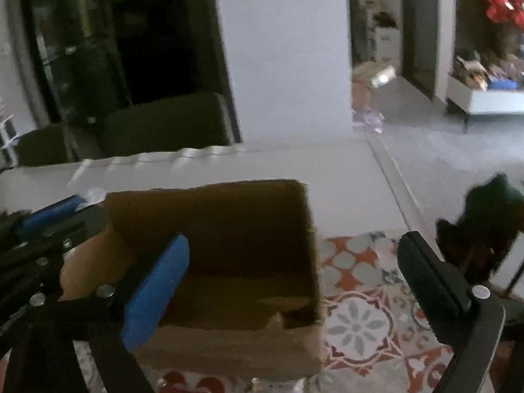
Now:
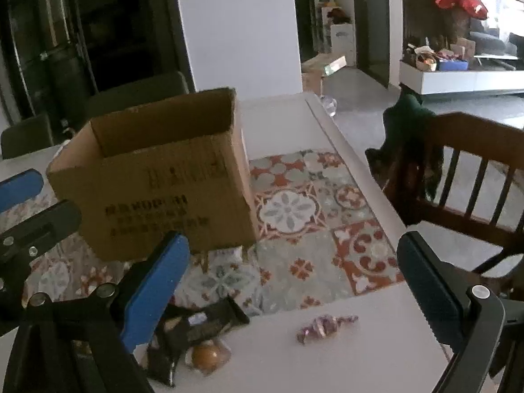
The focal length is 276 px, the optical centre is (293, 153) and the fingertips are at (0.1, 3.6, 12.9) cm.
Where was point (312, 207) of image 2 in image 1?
[385, 325]
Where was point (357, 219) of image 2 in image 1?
[434, 345]
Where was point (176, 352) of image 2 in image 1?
out of view
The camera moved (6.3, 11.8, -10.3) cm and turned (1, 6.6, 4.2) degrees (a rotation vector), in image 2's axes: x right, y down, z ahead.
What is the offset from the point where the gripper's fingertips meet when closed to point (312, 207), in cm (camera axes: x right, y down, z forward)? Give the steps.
Same point in image 1: (385, 325)
Lens distortion: too large to triangulate
Depth: about 36.3 cm
Right of the camera: about 2.6 cm
Down from the camera: about 7.3 cm
From the fingertips = (right, down, depth) - fingertips = (2.6, 7.3, 36.3) - (0.1, 3.6, 12.9) = (2.5, 3.7, 23.4) cm
Would closing now pinch that exact spot? no
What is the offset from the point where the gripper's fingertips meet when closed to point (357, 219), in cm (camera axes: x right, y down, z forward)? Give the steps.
Same point in image 1: (434, 345)
Lens distortion: too large to triangulate
Depth: about 33.6 cm
Right of the camera: about 8.1 cm
Down from the camera: about 8.4 cm
From the fingertips = (right, down, depth) - fingertips = (8.1, 8.4, 33.6) - (0.1, 3.6, 12.9) = (8.0, 4.8, 20.7) cm
Would closing now pinch that exact spot? no
